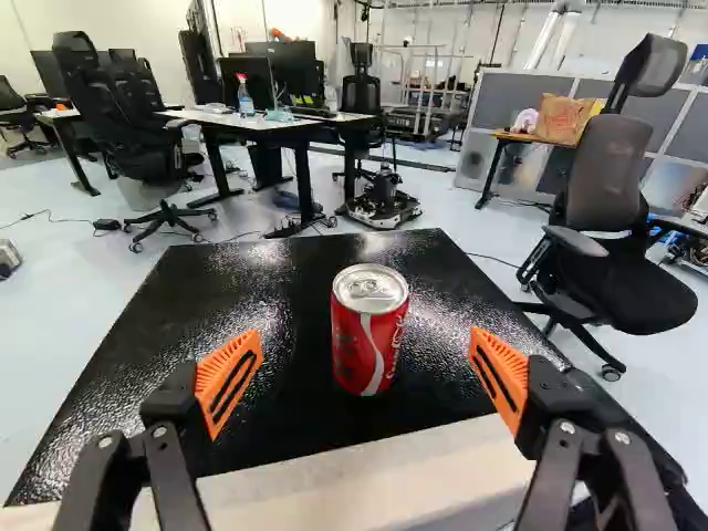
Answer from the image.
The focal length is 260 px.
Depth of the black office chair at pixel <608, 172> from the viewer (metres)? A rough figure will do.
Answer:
The black office chair at pixel <608, 172> has a depth from the camera of 1.03 m.
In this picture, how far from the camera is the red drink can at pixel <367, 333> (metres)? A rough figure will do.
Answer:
In camera coordinates, the red drink can at pixel <367, 333> has a depth of 0.18 m.
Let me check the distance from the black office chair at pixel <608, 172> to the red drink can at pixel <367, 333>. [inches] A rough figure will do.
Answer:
distance from the black office chair at pixel <608, 172> to the red drink can at pixel <367, 333> is roughly 54 in
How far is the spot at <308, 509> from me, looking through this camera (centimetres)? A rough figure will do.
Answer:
Seen from the camera, the spot at <308, 509> lies at a depth of 16 cm.
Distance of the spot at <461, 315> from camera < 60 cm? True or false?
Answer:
True.
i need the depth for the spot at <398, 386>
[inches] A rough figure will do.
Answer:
The estimated depth of the spot at <398, 386> from the camera is 9 in.
